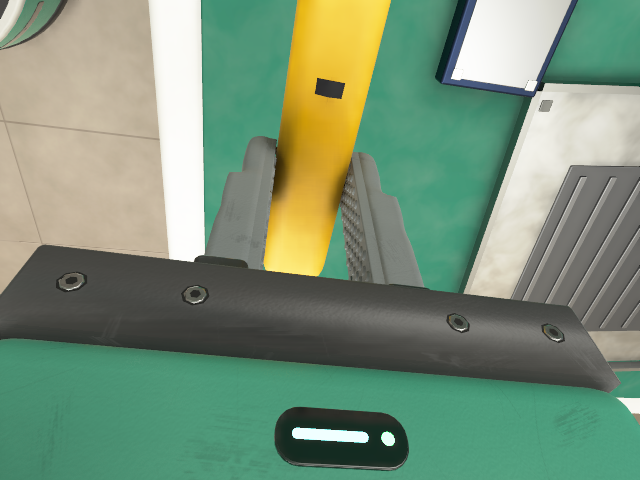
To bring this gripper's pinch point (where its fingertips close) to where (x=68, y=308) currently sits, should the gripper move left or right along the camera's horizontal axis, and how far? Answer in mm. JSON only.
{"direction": "left", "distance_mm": 36}

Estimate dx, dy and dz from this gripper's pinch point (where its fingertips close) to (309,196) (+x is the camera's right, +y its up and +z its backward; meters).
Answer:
(0.000, -0.013, 0.011)

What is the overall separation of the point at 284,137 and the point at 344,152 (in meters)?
0.022

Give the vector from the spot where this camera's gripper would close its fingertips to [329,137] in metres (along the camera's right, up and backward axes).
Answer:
(0.008, 0.006, 0.024)

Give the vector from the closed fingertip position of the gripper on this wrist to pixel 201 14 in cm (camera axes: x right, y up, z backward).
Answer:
(-10.2, 17.3, -19.6)

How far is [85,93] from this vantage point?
1.074 metres

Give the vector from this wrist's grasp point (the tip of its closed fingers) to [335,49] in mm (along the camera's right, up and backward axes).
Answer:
(9, 28, 40)

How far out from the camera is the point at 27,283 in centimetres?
6.7

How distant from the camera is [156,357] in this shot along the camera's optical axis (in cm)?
6.1

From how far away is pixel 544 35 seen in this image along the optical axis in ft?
1.199

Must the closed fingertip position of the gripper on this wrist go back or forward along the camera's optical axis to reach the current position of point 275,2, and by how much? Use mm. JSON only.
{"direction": "forward", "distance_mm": 194}

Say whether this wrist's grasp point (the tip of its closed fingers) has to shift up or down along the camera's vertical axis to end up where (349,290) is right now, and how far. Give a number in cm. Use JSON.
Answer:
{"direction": "down", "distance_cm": 4.0}

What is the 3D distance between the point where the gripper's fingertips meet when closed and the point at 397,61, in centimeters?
28.3

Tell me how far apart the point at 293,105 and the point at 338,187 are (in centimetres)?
3.5

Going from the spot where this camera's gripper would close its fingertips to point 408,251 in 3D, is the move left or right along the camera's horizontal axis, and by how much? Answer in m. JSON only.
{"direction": "right", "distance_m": 0.030}

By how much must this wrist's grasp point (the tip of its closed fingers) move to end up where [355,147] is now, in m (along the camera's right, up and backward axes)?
(0.044, 0.072, -0.279)

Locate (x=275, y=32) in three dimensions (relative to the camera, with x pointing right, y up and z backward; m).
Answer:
(-0.041, 0.192, -0.370)

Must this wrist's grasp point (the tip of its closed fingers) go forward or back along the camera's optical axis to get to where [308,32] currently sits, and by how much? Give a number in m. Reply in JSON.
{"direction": "back", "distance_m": 0.043}

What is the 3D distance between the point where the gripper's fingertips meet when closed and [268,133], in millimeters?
281

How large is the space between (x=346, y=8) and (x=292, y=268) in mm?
99
